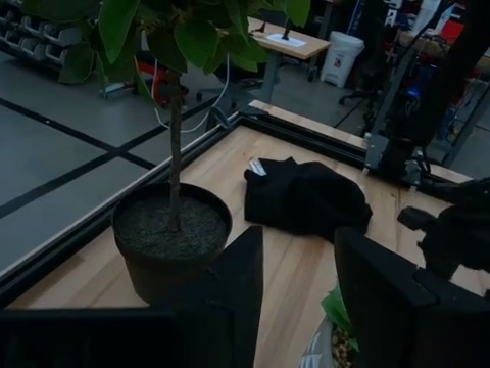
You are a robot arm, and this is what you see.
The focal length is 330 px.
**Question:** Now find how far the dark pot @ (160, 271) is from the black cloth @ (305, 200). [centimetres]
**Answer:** roughly 25.9 centimetres

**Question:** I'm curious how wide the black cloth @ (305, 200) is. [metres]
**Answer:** roughly 0.124 metres

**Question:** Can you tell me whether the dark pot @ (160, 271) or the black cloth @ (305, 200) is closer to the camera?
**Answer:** the dark pot

